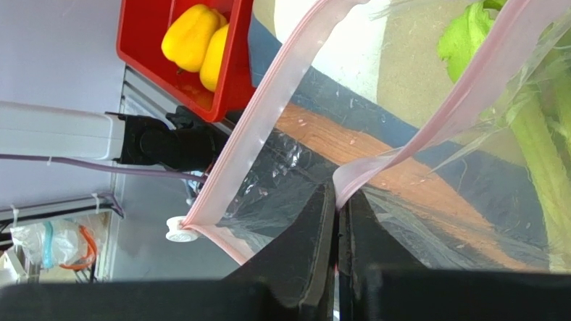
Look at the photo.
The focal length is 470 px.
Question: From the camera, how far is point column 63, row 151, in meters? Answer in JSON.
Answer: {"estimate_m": 0.559}

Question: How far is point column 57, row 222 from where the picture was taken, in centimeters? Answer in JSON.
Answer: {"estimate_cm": 96.1}

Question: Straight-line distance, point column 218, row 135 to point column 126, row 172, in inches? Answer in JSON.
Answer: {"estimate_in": 12.9}

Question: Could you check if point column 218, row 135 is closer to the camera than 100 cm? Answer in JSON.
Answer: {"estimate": true}

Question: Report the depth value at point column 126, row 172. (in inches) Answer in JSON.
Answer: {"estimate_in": 36.8}

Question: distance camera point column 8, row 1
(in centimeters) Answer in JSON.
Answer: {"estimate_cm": 73.6}

